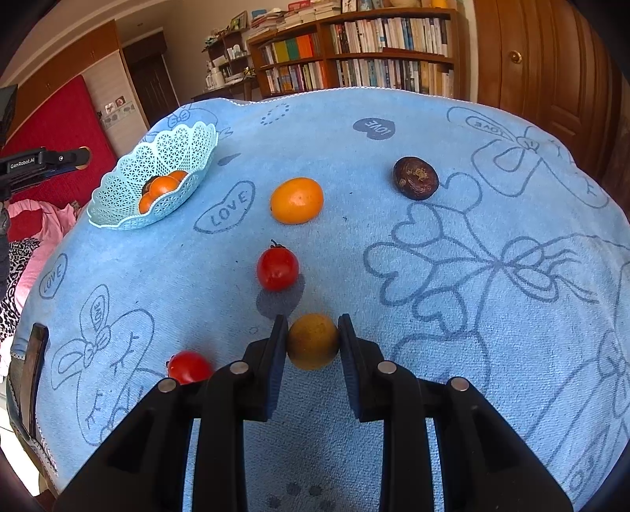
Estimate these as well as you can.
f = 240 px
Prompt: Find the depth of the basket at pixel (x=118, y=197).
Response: 27.9 cm

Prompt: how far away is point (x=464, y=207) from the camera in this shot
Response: 18.0 cm

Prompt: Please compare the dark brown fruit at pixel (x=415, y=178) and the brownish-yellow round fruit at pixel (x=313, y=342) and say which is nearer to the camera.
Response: the brownish-yellow round fruit

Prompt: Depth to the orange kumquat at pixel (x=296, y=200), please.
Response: 18.5 cm

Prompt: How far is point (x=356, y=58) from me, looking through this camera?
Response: 103.5 cm

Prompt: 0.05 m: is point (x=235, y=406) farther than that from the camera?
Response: yes

